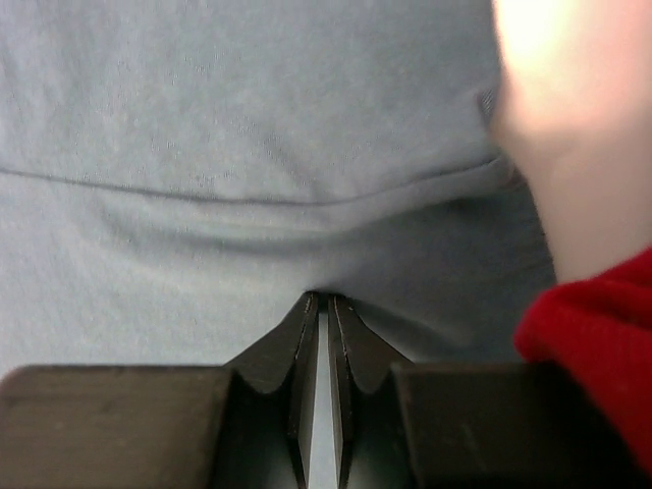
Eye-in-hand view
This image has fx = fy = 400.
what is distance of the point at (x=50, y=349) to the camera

19.2cm

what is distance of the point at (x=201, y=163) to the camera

15.1cm

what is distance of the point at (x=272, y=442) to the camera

6.3cm

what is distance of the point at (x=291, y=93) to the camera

13.8cm

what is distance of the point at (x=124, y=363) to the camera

18.5cm

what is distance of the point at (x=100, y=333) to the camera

18.3cm

